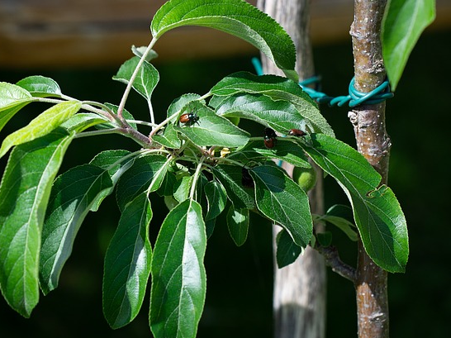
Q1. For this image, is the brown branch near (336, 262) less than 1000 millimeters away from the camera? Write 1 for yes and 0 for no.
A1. 1

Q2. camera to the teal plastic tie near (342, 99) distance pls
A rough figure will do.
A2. Looks like 610 millimeters.

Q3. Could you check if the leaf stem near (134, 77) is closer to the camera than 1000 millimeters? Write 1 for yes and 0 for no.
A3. 1

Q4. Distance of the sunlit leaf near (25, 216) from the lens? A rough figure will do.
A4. It's roughly 507 millimeters from the lens.

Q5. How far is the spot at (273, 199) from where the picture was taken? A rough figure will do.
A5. It's about 563 millimeters away.

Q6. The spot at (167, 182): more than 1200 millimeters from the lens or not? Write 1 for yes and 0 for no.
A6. 0

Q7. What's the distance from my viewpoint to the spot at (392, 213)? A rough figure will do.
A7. Looks like 567 millimeters.

